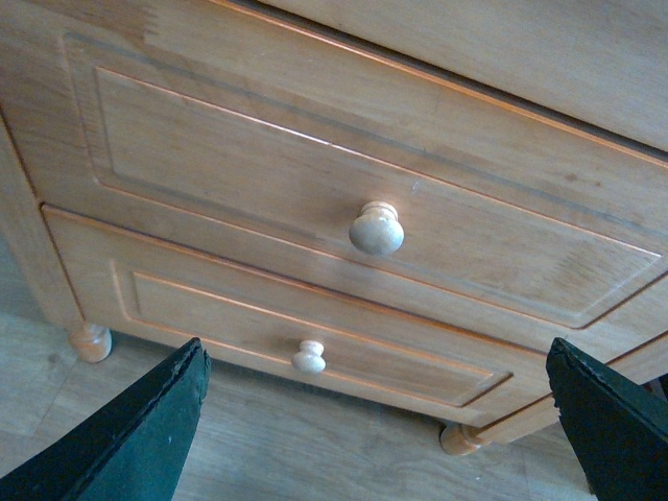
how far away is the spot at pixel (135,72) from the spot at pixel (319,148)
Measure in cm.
About 8.0cm.

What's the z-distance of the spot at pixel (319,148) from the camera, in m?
Estimated at 0.180m.

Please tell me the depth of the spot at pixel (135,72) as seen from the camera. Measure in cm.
The spot at pixel (135,72) sits about 16.6cm away.

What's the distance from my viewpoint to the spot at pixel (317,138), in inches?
I'd say 6.9in.

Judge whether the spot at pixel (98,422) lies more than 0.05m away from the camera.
yes

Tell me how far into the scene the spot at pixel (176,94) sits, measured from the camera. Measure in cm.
It's roughly 17.0cm from the lens.

